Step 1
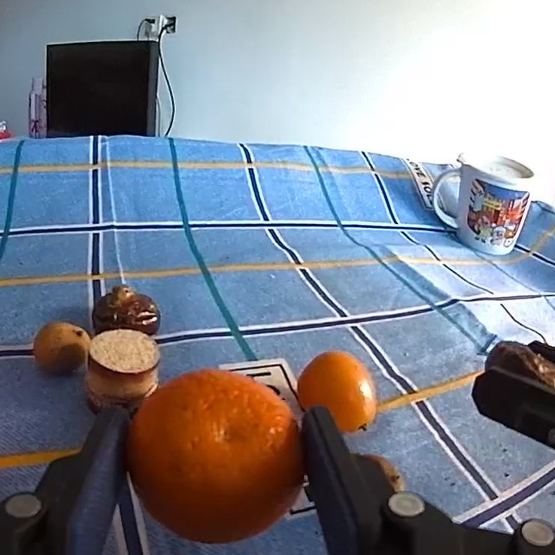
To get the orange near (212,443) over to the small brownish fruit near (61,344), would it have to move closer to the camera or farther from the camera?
farther
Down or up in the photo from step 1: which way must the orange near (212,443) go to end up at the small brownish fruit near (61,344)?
up
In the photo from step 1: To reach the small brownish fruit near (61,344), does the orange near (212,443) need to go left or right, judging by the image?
left
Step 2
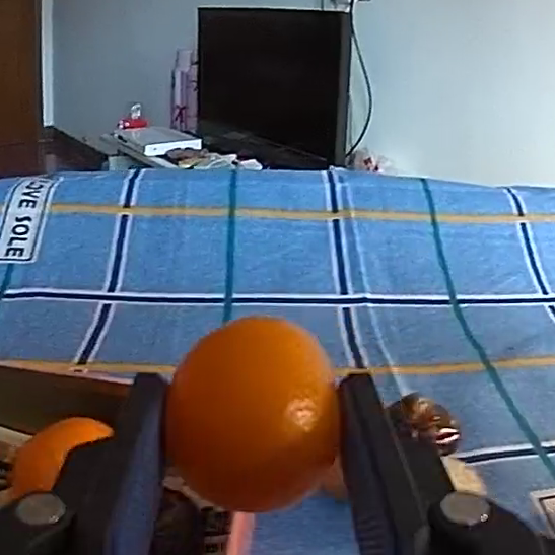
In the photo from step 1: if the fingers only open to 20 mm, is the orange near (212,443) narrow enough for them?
no
